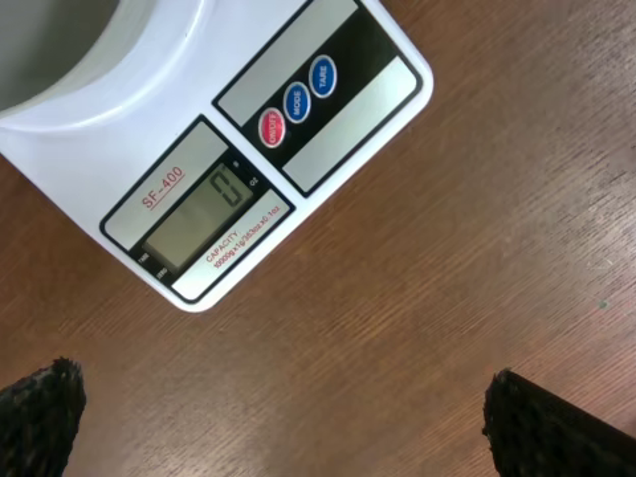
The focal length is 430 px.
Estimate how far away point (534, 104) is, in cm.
19.0
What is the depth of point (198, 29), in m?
0.160
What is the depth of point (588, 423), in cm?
7.0
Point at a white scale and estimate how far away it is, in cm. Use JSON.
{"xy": [190, 154], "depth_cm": 17.9}
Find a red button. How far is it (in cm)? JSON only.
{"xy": [272, 123], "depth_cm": 17.7}
